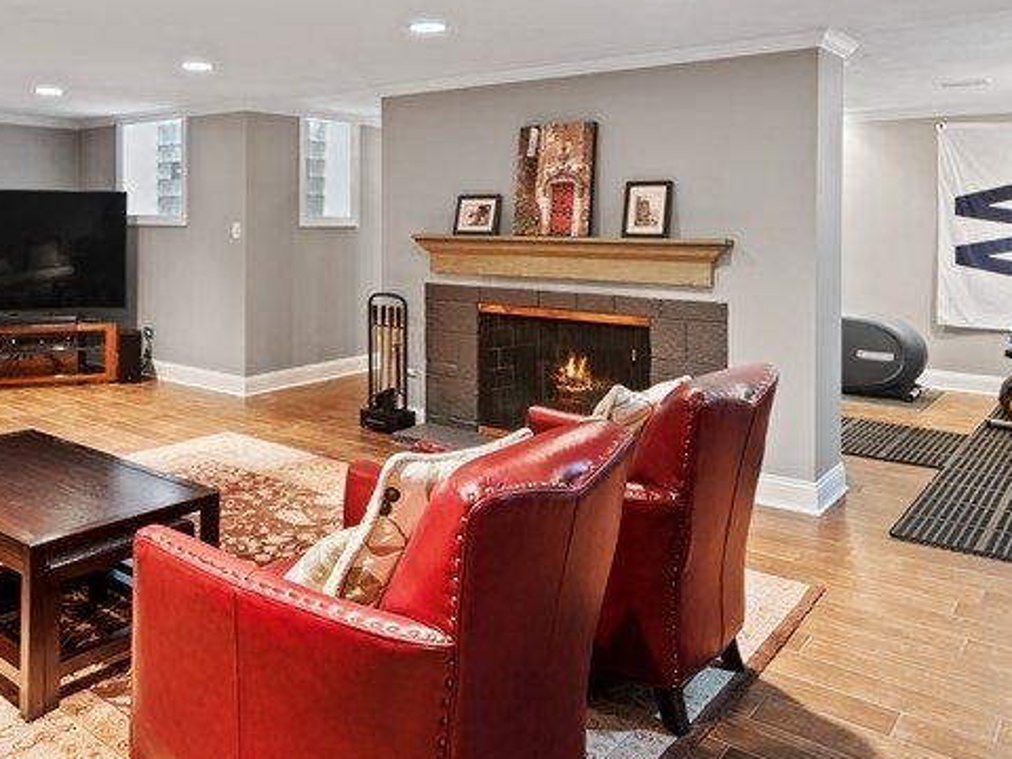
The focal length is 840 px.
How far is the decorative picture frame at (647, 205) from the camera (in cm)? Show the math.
Endpoints: (647, 180), (647, 237)
True span ≈ 28.9 cm
Span in the image = 237 - 180 = 57 px
Depth = focal length * true span / span in the image = 840 * 28.9 / 57 = 425.9 cm
